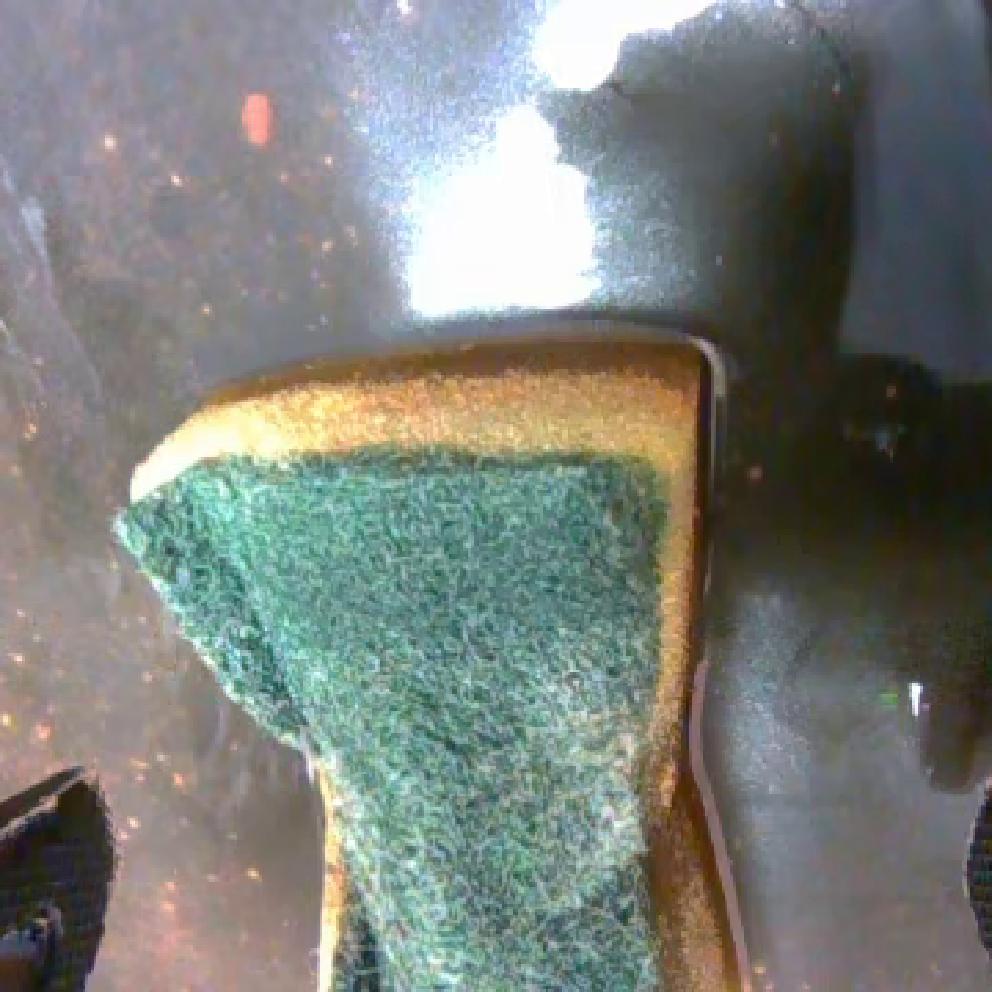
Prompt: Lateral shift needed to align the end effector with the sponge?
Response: For the fingers to line up with the sponge, the hand should shift 1.2 cm to the left.

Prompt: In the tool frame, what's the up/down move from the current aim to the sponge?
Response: Viewed through the wrist-mounted camera, the sponge is displaced vertically from the gripper's boresight by 3.4 cm up.

